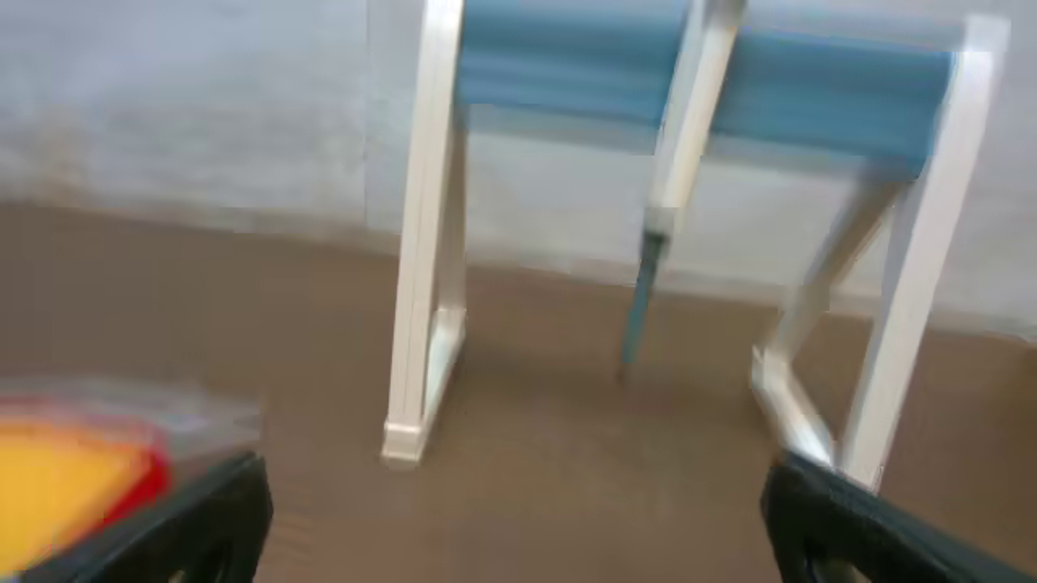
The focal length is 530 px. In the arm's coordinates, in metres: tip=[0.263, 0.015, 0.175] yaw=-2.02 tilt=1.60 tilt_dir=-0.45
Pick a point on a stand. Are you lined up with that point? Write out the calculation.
Stand: pixel (430, 243)
Where the gripper would land if lowered vertically: below the image
Gap right in the image ≈ -0.048 m
Gap up in the image ≈ 0.211 m
Image right, in the arm's axes = (cos(yaw), sin(yaw)) = (cos(-2.02), sin(-2.02)) = (-0.434, -0.901)
Image up, in the arm's axes = (-sin(yaw), cos(yaw)) = (0.901, -0.434)
Move = gap right × image right + gap up × image up = -0.048 × (-0.434, -0.901) + 0.211 × (0.901, -0.434) = (0.211, -0.048) m
Target = tip + move = (0.263, 0.015) + (0.211, -0.048) = (0.474, -0.033) m
Distance to move = √(0.211² + (-0.048)²) = 0.216 m
Lined up (within 0.02 m)? 0.216 ≥ 0.02, so no
